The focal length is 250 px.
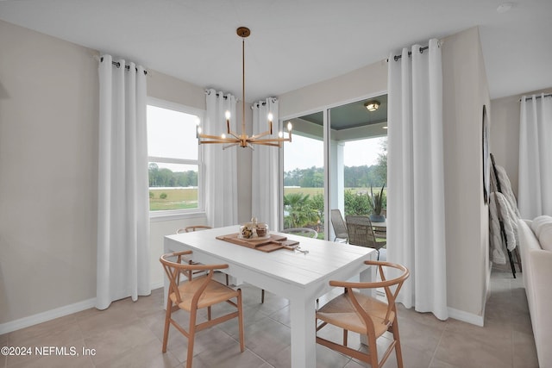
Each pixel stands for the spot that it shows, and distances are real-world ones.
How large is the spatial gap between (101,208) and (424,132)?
3.38 metres

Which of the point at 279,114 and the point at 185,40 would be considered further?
the point at 279,114

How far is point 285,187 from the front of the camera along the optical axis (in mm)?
4184

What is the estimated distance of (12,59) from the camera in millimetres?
2240

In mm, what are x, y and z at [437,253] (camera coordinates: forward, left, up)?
(2385, -1525, -659)

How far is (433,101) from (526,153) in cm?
260

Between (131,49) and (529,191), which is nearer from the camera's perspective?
(131,49)

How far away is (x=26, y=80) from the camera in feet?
7.57

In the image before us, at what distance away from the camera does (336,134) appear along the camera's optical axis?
358 cm

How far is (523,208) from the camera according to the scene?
374 cm

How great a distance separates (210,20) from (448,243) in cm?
304

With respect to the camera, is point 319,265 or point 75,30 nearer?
point 319,265

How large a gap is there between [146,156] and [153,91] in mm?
861

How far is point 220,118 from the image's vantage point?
12.4 ft

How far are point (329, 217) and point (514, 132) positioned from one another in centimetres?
325

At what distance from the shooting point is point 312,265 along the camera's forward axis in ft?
5.22

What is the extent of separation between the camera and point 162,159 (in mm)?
3328

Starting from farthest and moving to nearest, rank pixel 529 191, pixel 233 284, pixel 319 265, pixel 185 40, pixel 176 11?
pixel 529 191 > pixel 233 284 > pixel 185 40 > pixel 176 11 > pixel 319 265

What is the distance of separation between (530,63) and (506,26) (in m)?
1.17

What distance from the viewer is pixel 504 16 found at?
2.17 m

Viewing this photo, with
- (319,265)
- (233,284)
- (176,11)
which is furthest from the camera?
(233,284)

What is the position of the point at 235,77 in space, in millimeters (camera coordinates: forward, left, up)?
(3398, 539, 1426)

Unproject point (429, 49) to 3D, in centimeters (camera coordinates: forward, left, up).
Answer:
(244, -149, 130)
